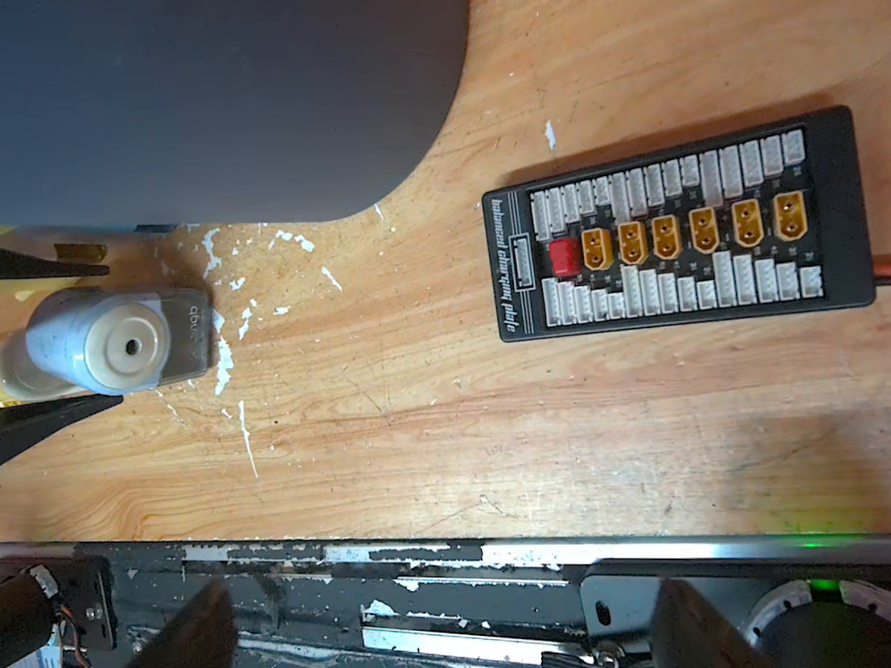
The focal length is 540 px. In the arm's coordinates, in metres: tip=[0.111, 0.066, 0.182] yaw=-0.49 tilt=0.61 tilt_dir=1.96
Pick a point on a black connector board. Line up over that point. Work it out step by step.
Black connector board: pixel (684, 227)
Where the gripper would land: (628, 392)
Offset right in the image ~ 0.022 m
Offset up in the image ~ 0.069 m
Image right, in the arm's axes = (cos(yaw), sin(yaw)) = (cos(-0.49), sin(-0.49)) = (0.882, -0.471)
Image up, in the arm's axes = (-sin(yaw), cos(yaw)) = (0.471, 0.882)
Move = offset right * image right + offset up * image up = 0.022 * (0.882, -0.471) + 0.069 * (0.471, 0.882) = (0.052, 0.050) m
Goal = tip + move = (0.111, 0.066) + (0.052, 0.050) = (0.163, 0.116) m
Distance to move = sqrt(0.052**2 + 0.050**2) = 0.072 m
Lined up before the move (within 0.02 m)? 0.072 >= 0.02, so no
